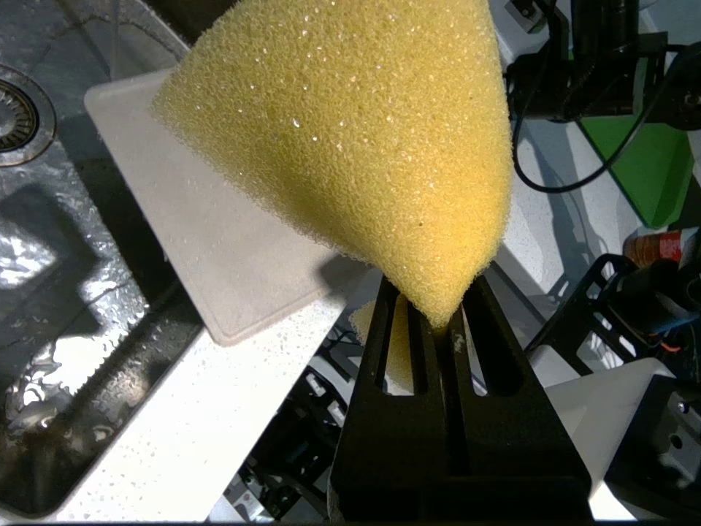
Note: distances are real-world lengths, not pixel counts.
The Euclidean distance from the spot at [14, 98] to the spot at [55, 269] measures 7.7 inches.
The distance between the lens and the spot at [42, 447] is 20.4 inches.
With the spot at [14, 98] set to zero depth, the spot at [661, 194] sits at 11.0 inches.
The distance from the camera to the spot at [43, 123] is 22.5 inches.
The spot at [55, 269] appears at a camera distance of 21.9 inches.
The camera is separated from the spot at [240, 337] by 17.0 inches.
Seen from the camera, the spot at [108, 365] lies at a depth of 22.3 inches.
